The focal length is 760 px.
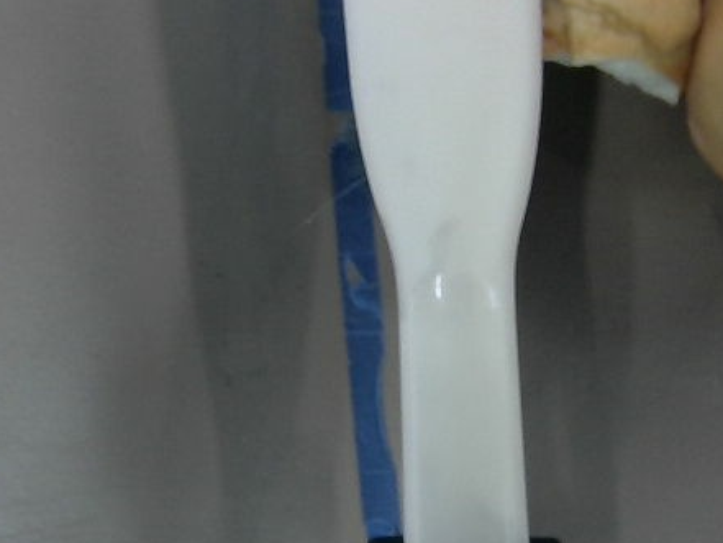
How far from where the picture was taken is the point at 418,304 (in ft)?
0.471

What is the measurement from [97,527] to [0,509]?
1.00 inches

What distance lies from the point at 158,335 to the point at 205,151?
0.049m

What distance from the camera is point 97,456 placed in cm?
20.0

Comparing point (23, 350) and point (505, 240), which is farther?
point (23, 350)

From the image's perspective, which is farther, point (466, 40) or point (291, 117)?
point (291, 117)

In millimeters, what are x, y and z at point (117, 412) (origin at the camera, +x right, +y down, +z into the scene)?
(-64, 37, 201)

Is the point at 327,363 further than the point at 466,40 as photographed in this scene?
Yes

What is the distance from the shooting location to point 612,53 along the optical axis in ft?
0.524

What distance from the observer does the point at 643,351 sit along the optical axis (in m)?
0.200

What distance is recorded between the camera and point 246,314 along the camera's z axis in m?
0.201

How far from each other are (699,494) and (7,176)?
201 millimetres

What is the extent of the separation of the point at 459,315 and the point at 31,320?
0.120 metres

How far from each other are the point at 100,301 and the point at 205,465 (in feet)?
0.166

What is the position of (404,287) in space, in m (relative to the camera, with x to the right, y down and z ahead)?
(0.008, 0.003, 0.146)

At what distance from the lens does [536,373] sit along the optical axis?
20.0 centimetres

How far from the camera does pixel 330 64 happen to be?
0.666 ft

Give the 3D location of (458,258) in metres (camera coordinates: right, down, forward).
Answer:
(0.018, -0.002, 0.143)

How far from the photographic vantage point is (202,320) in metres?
0.201

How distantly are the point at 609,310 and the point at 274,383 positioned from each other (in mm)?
91

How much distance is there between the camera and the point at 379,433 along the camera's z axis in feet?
0.655
